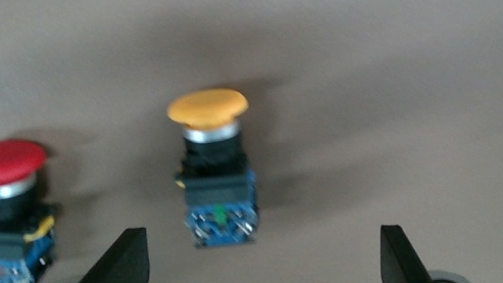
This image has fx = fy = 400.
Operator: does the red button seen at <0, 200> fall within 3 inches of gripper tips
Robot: No
